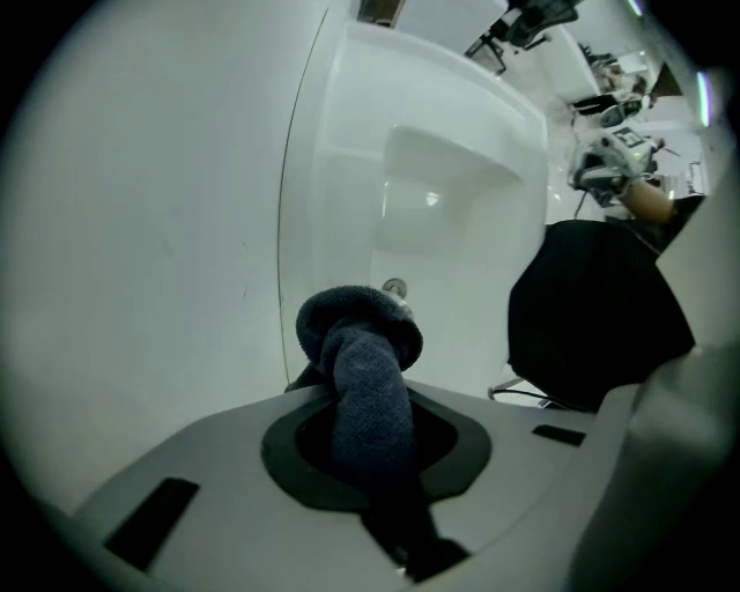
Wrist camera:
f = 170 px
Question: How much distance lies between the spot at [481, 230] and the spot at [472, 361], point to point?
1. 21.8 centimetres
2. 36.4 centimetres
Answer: 2

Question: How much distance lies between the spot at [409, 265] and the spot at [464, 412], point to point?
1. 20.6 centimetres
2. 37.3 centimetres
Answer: 2

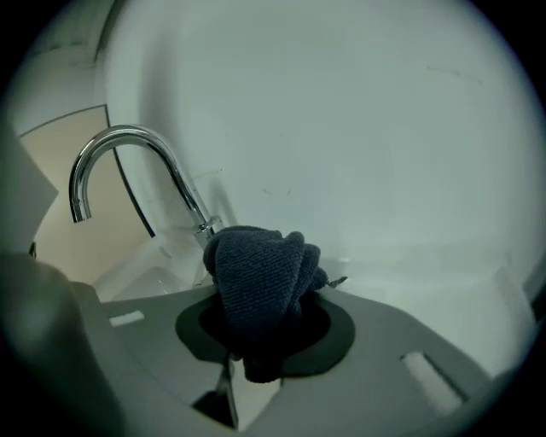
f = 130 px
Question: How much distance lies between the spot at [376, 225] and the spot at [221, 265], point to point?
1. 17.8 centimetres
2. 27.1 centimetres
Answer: 1

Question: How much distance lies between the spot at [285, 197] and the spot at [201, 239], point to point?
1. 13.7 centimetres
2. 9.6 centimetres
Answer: 1

